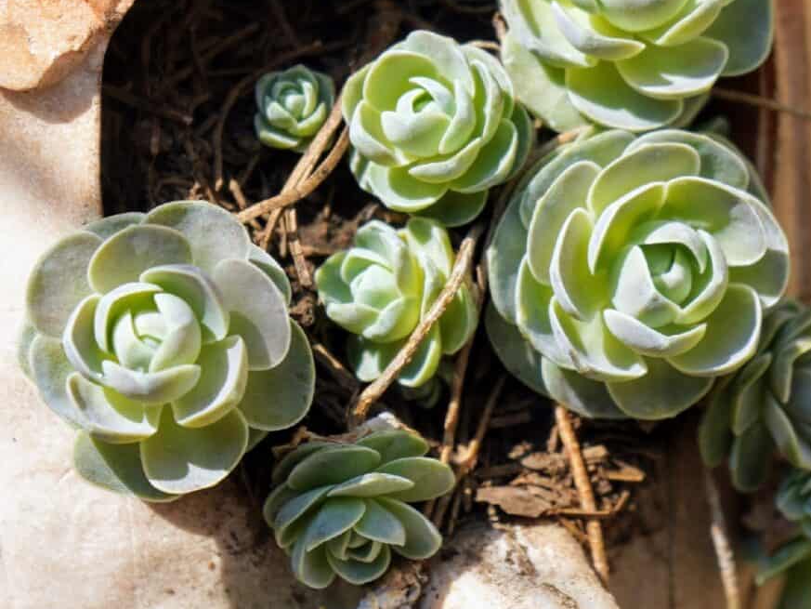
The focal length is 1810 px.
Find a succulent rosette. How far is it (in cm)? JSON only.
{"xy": [633, 273], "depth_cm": 40.7}
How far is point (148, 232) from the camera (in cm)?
38.3
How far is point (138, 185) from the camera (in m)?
0.44
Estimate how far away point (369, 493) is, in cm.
40.2
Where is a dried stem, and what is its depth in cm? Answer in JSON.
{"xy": [421, 329], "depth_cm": 42.0}
